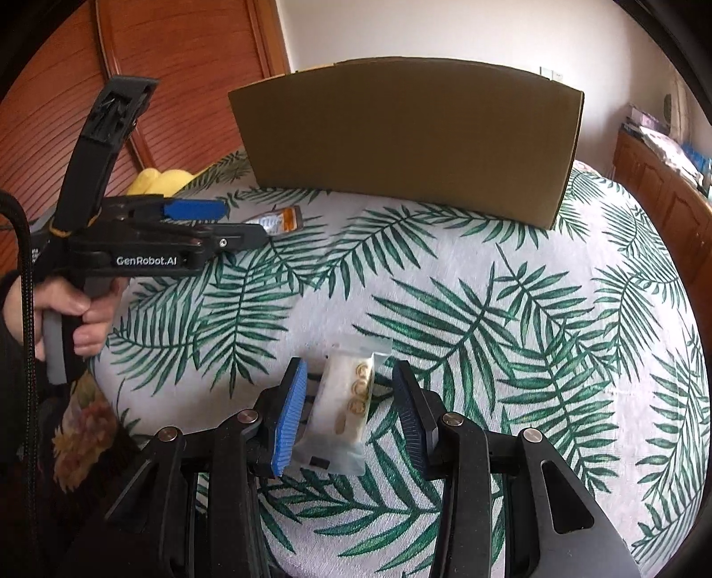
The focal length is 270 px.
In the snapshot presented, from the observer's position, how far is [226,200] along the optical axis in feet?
0.919

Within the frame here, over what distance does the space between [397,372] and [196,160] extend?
1.010 m

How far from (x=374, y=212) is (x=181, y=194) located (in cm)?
30.6

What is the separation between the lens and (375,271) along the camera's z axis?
17.4 centimetres

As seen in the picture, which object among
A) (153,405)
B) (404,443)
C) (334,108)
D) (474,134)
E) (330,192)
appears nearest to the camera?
(404,443)

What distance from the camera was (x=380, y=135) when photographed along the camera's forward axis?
184mm

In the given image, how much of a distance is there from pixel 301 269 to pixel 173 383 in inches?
4.52

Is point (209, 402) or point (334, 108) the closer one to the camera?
point (209, 402)

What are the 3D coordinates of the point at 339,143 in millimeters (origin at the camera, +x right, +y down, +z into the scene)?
(-8, -127, 204)

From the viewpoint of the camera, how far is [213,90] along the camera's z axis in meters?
0.710

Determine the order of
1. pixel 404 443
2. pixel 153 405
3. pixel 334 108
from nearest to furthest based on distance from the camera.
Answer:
pixel 404 443 → pixel 153 405 → pixel 334 108

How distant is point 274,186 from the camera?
27.7 cm

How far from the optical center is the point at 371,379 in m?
0.117

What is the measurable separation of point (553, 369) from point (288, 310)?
0.514 feet

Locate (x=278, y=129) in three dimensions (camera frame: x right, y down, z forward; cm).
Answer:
(-6.5, -15.2, 21.3)

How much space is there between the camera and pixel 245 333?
0.155 metres

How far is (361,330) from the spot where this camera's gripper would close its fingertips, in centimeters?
2.5

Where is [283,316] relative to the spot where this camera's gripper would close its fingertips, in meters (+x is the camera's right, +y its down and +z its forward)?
(-0.041, -0.023, 0.031)

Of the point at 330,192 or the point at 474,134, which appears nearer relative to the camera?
the point at 474,134

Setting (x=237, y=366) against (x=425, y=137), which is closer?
(x=237, y=366)

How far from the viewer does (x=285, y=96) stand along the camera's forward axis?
0.181m

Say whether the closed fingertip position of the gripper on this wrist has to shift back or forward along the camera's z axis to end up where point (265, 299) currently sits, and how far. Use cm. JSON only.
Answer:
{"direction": "forward", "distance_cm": 4.2}

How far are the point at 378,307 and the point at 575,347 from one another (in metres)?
0.122

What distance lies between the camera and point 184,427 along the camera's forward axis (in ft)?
0.387

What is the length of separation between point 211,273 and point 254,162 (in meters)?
0.139

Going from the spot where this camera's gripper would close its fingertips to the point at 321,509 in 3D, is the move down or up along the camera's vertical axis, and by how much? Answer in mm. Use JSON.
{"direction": "down", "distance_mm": 54}

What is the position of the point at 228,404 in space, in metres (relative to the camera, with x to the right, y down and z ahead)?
(-0.064, 0.058, 0.126)
